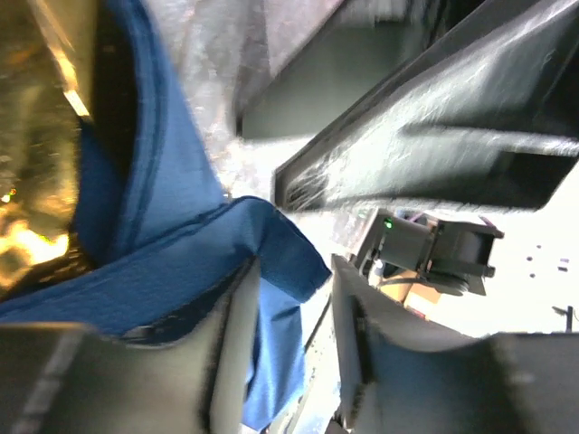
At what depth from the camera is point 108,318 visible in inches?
3.08

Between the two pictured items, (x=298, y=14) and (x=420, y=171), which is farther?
(x=298, y=14)

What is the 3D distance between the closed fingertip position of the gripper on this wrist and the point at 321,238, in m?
0.115

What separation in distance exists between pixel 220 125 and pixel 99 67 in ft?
0.148

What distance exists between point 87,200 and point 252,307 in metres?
0.074

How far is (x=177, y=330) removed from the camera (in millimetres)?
75

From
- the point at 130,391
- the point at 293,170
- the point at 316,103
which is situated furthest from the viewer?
the point at 316,103

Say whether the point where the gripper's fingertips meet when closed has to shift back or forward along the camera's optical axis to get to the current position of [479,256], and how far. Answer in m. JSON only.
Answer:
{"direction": "forward", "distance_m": 0.244}

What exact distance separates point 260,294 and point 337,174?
79 millimetres

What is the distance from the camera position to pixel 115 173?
8.0cm

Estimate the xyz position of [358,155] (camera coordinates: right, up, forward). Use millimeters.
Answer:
(15, 15, 85)

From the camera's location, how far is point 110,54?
70 mm

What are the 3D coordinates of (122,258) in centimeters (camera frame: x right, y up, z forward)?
(-3.9, -0.9, 7.9)

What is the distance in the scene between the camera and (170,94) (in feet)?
0.265

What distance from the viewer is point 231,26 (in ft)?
0.332

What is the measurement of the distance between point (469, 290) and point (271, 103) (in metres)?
0.387

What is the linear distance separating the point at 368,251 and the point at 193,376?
1.296 feet

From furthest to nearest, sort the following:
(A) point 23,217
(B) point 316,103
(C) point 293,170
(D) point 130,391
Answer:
(B) point 316,103 > (C) point 293,170 > (A) point 23,217 > (D) point 130,391

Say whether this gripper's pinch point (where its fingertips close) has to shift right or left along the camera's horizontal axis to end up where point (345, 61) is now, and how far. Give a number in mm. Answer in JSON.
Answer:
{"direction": "right", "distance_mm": 19}

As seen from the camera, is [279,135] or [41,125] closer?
[41,125]

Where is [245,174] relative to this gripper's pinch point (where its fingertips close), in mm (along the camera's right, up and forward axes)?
(-17, 35, -14)

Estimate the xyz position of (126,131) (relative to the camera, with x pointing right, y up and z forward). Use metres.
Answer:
(-0.038, 0.019, 0.079)

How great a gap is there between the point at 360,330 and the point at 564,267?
0.378m

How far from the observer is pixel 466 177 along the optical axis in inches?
4.13

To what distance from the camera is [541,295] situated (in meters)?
0.362

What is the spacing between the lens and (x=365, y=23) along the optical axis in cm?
11.3

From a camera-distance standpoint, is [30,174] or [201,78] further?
[201,78]
